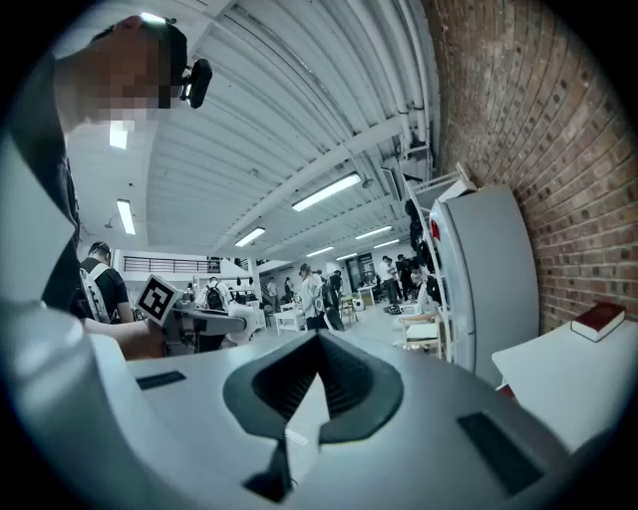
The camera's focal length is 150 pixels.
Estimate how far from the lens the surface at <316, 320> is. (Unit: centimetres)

211.6 cm

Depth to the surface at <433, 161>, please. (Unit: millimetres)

1709 mm

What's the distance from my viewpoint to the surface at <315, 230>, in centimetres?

420.5 cm

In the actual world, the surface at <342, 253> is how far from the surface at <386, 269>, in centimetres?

152.7 cm

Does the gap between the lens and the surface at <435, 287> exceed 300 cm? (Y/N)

N

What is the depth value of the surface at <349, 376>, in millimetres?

70 mm

